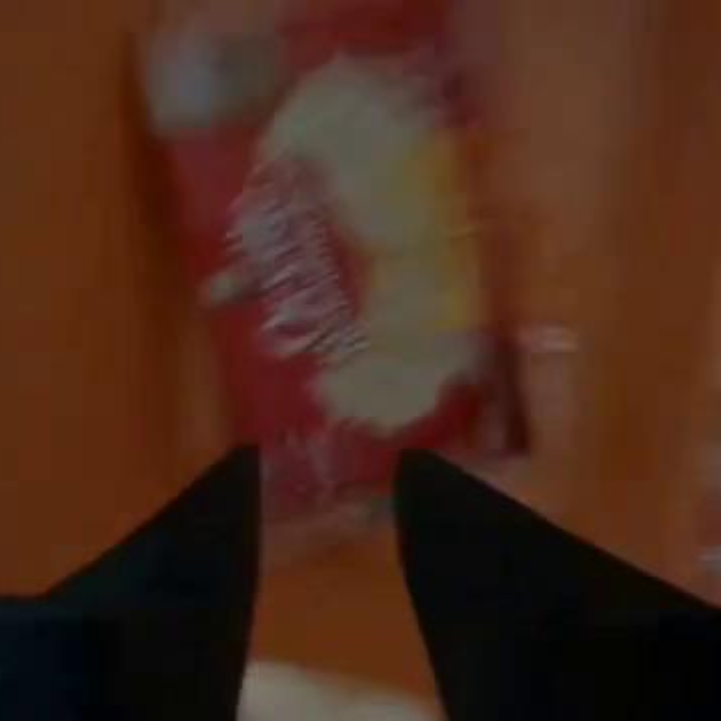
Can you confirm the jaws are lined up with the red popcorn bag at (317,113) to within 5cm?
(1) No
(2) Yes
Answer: (1)
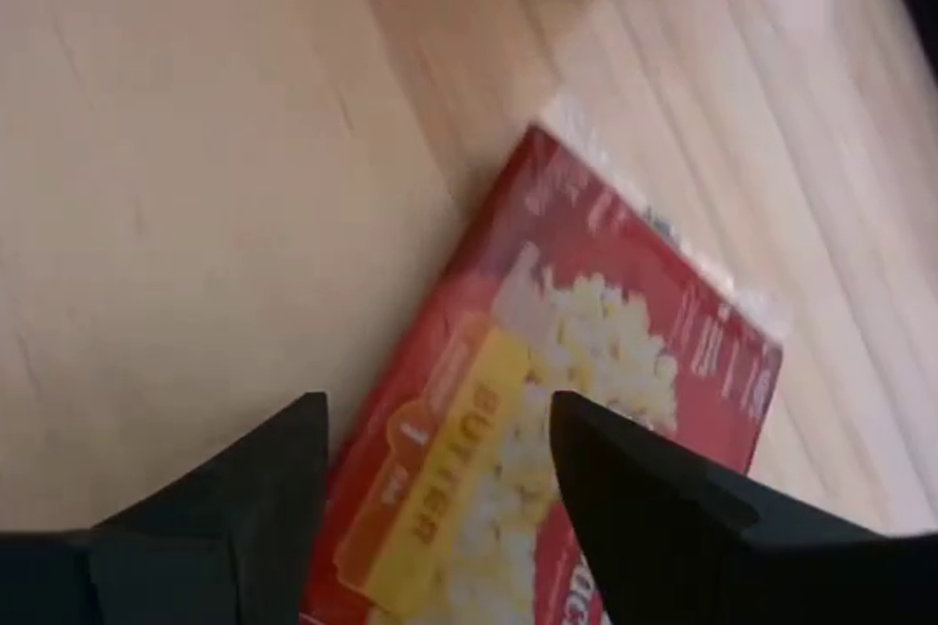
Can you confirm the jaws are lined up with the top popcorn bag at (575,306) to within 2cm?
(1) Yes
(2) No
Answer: (2)
